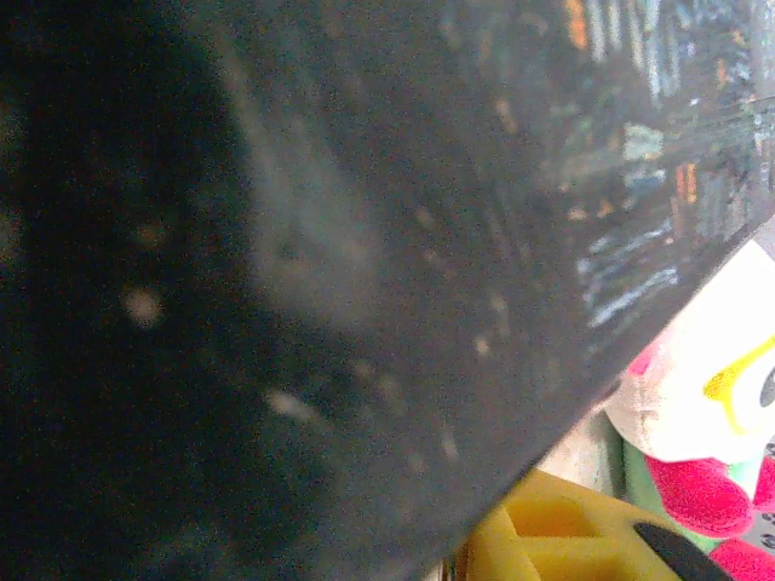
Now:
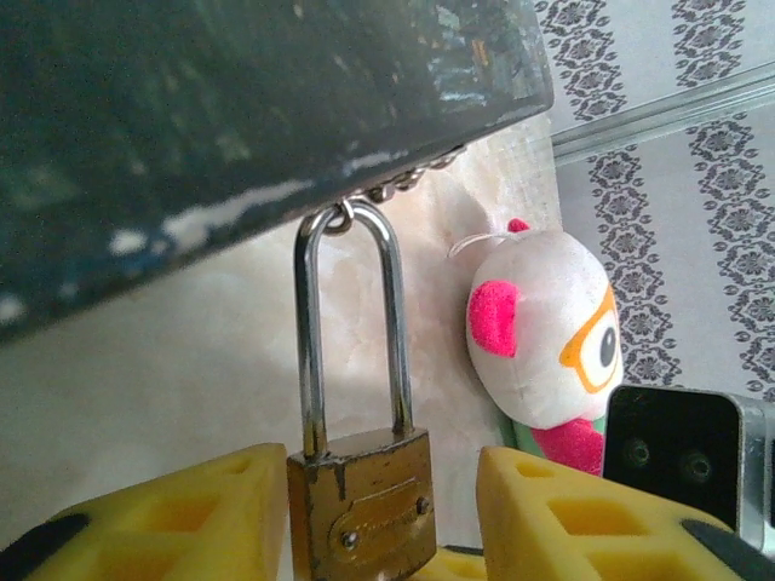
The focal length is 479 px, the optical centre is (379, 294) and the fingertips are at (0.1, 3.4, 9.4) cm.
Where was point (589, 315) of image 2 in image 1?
[756, 344]
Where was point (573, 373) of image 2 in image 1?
[718, 408]
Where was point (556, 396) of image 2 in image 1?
[688, 429]
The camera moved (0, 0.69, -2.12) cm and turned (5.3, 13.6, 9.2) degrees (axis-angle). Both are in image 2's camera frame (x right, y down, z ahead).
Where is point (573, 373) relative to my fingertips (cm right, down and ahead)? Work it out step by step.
Same point in image 1: (718, 408)
Lens distortion: small
With the camera's turn undone = (718, 408) rotated by (-5.3, -13.6, -9.2) degrees = (589, 396)
Shift in y = 396 - 373 = 23 px
Pixels from centre = 396 - 294 = 102 px
Depth = (focal length * move down - pixels from centre * move ahead) / shift = (479 * 0.69 - 102 * (-2.12)) / 23 = (330.51 - (-216.24)) / 23 = 546.75 / 23 = 23.8 cm
Right of the camera = (x - centre x) * depth / focal length = (573 - 379) * 23.8 / 479 = 9.6 cm
Down from the camera = (y - centre y) * depth / focal length = (373 - 294) * 23.8 / 479 = 3.9 cm
Offset = (right, down, depth) - fingertips = (9.6, 3.9, 23.8) - (0.1, 3.4, 9.4) = (9.5, 0.5, 14.4) cm
If I closed now, would that point be between the fingertips? no
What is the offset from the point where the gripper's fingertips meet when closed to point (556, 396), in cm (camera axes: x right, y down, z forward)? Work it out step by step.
Same point in image 1: (688, 429)
Lens distortion: small
With the camera's turn undone = (688, 429) rotated by (-5.3, -13.6, -9.2) degrees = (570, 421)
Shift in y = 421 - 396 = 25 px
Pixels from centre = 421 - 294 = 127 px
Depth = (focal length * move down - pixels from centre * move ahead) / shift = (479 * 0.69 - 127 * (-2.12)) / 25 = (330.51 - (-269.24)) / 25 = 599.75 / 25 = 24.0 cm
Right of the camera = (x - centre x) * depth / focal length = (556 - 379) * 24.0 / 479 = 8.9 cm
Down from the camera = (y - centre y) * depth / focal length = (396 - 294) * 24.0 / 479 = 5.1 cm
Offset = (right, down, depth) - fingertips = (8.9, 5.1, 24.0) - (0.1, 3.4, 9.4) = (8.8, 1.7, 14.6) cm
If I closed now, would that point be between the fingertips? no
